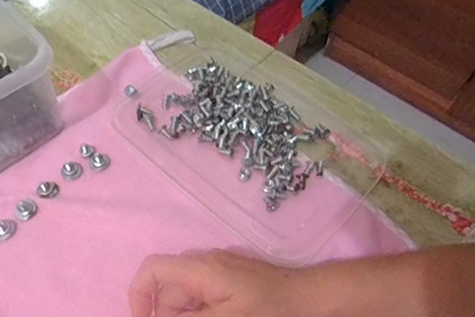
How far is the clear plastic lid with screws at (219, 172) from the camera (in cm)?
36.4
